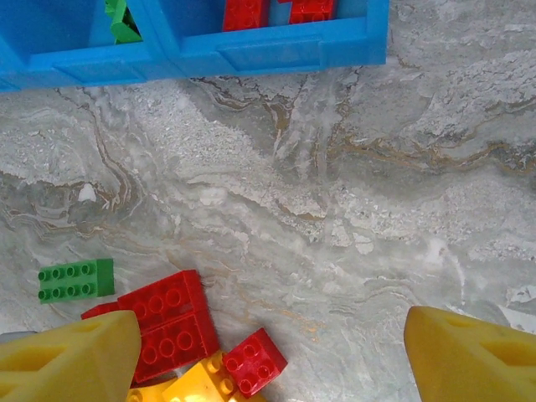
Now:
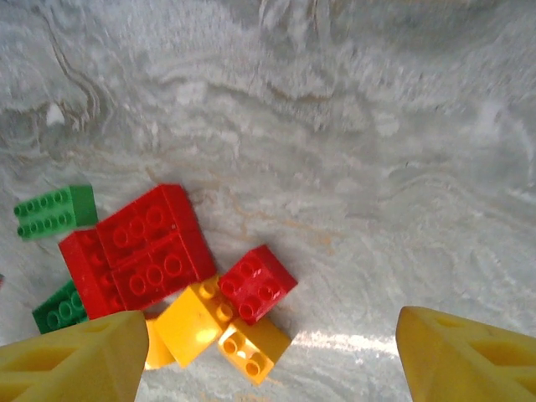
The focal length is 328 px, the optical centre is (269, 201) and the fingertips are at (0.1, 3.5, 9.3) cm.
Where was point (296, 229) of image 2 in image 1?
[290, 317]
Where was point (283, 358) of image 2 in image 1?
out of view
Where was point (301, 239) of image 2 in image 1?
[293, 326]
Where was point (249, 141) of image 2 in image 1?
[257, 242]
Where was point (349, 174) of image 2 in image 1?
[334, 279]
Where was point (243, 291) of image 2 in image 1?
[243, 369]
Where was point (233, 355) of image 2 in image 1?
out of view
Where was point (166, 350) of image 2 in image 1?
out of view
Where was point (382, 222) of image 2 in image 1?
[357, 319]
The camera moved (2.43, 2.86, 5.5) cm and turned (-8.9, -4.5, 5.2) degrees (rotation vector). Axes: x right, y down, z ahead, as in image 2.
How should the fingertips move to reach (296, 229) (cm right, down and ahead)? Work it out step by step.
In image 1: (290, 317)
Lens distortion: small
Without the rotation = (290, 317) rotated by (8.9, 4.5, -5.2) degrees = (323, 260)
Parallax in y = 260 - 229 = 31 px
Pixels from centre = 260 - 201 = 59 px
Depth = (focal length * move down - pixels from centre * move ahead) / parallax = (328 * 2.86 - 59 * 5.5) / 31 = (938.08 - 324.5) / 31 = 613.58 / 31 = 19.8 cm
Right of the camera = (x - centre x) * depth / focal length = (296 - 269) * 19.8 / 328 = 1.6 cm
Down from the camera = (y - centre y) * depth / focal length = (229 - 201) * 19.8 / 328 = 1.7 cm
From the fingertips = (right, down, depth) - fingertips = (1.6, 1.7, 19.8) - (0.1, 3.5, 9.3) = (1.5, -1.8, 10.5) cm
Between the fingers? no
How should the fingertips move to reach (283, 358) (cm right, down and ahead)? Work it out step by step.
In image 1: out of view, so can't triangulate
Depth by eye: about 19.7 cm
Right of the camera = (x - centre x) * depth / focal length = (283 - 269) * 19.7 / 328 = 0.8 cm
Down from the camera = (y - centre y) * depth / focal length = (358 - 201) * 19.7 / 328 = 9.4 cm
From the fingertips = (right, down, depth) - fingertips = (0.8, 9.4, 19.7) - (0.1, 3.5, 9.3) = (0.7, 5.9, 10.4) cm
Between the fingers? no
